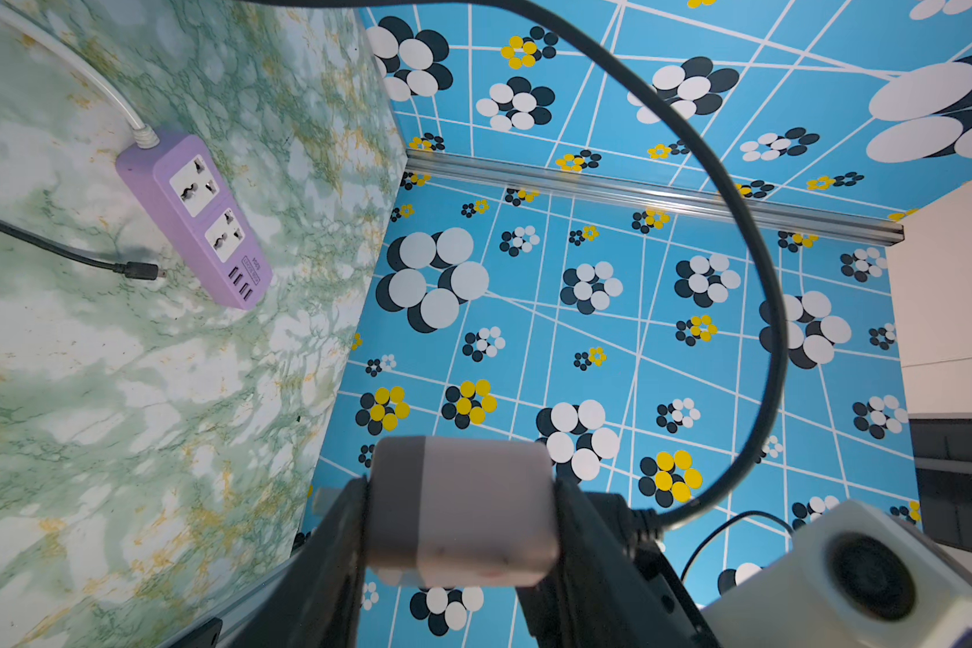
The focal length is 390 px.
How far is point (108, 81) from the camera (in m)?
0.248
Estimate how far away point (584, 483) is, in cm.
68.0
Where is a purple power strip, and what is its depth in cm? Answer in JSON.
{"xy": [171, 175], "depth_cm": 27.5}
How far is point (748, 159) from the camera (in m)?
0.677
